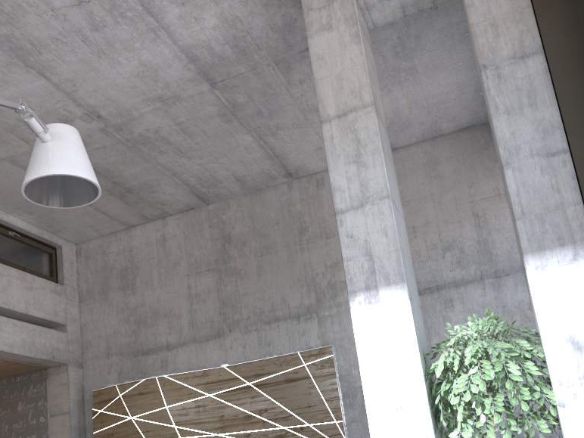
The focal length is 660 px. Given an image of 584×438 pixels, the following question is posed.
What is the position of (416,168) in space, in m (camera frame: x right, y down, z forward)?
(1.52, -0.60, 8.38)

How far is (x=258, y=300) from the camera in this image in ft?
28.0

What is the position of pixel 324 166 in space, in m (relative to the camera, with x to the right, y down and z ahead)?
(0.41, -0.66, 8.69)

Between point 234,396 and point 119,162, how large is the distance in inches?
125

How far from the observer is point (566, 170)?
4321mm

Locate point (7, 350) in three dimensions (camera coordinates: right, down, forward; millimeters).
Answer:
(-3480, 1594, 7868)

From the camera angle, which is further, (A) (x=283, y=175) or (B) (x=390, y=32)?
(A) (x=283, y=175)

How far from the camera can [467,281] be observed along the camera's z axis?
25.3 ft

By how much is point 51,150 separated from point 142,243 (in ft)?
18.8

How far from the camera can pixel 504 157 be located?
4.49m

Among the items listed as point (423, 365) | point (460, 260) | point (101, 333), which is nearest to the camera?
point (423, 365)

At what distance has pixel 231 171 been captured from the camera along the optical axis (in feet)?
27.8

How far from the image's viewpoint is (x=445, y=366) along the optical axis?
4291 mm

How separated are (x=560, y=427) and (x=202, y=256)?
5881 millimetres

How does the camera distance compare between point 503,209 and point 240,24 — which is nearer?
point 240,24

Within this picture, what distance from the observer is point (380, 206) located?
4.68 metres

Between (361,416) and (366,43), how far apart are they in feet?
13.9

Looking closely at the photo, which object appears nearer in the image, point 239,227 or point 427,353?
point 427,353

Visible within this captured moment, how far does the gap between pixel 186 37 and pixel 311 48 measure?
136cm

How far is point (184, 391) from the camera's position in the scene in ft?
27.1

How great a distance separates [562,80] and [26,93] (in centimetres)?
469

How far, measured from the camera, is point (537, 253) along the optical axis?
421 cm

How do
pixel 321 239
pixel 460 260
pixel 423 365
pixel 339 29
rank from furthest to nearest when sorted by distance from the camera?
pixel 321 239 > pixel 460 260 > pixel 339 29 > pixel 423 365
